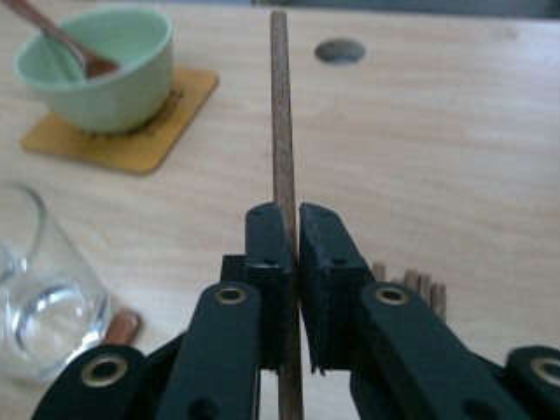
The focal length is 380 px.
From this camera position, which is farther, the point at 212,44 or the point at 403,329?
the point at 212,44

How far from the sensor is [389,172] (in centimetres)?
27.3

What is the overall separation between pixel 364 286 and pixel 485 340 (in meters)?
0.161

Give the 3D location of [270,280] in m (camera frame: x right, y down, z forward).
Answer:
(-0.002, 0.014, 0.075)

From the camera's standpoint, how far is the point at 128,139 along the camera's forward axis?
309mm

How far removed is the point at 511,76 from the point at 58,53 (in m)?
0.388

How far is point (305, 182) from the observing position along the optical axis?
0.272 metres

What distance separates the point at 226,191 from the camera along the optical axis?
27.1 cm

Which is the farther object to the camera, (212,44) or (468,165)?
(212,44)

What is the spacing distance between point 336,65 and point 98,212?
0.819ft

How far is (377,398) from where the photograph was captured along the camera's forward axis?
6.8cm

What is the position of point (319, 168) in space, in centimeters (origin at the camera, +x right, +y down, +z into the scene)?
(2.8, -3.0, 28.0)

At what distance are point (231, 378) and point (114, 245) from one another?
222 mm

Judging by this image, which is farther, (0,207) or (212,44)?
(212,44)

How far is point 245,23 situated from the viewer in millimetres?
427

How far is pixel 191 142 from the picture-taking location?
307mm

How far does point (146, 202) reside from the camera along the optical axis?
269 mm
